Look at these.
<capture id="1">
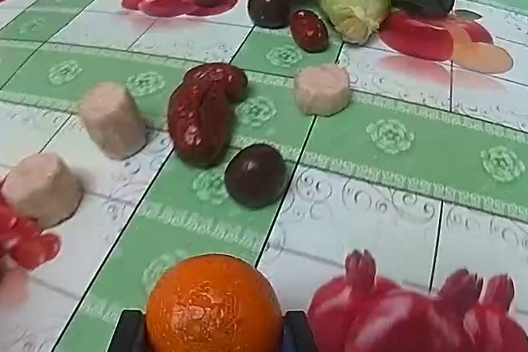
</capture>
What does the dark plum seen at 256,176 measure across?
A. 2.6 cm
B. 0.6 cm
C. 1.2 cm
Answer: A. 2.6 cm
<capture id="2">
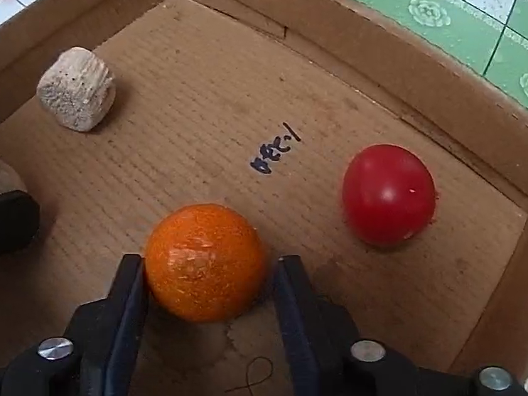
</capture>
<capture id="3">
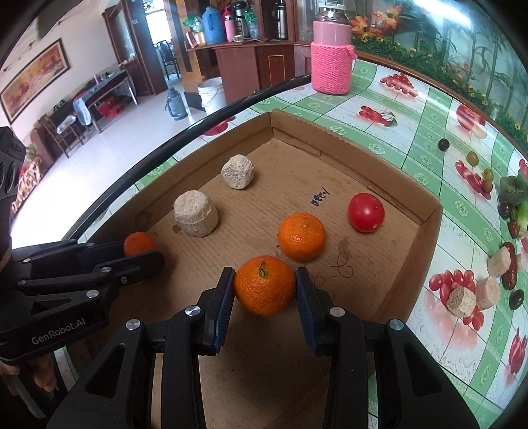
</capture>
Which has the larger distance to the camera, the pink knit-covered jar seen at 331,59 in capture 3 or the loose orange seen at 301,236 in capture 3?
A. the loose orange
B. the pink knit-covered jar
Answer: B. the pink knit-covered jar
